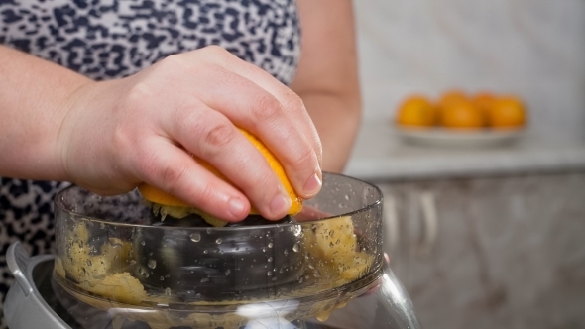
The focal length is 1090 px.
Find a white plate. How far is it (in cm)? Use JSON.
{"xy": [458, 137], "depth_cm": 172.6}
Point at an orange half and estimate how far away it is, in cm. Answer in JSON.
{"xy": [263, 150], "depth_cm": 55.8}
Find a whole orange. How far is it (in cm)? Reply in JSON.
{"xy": [461, 115], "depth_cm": 179.7}
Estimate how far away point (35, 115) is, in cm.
60.5
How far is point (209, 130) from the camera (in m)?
0.53
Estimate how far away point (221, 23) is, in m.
0.87
